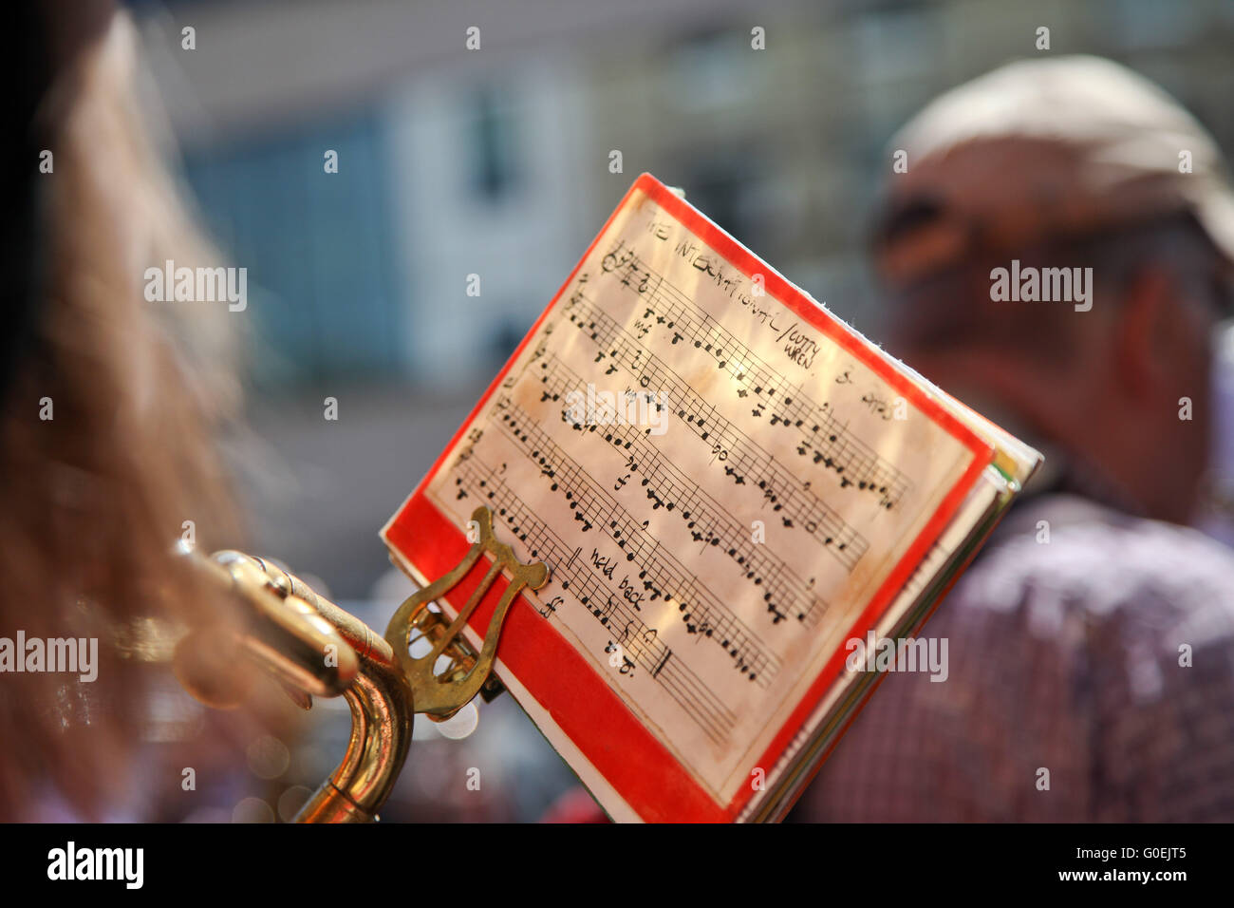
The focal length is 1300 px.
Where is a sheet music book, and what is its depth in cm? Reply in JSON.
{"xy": [702, 516], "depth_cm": 41.7}
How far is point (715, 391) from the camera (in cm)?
42.6
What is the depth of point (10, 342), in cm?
51.6
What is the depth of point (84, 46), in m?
0.545
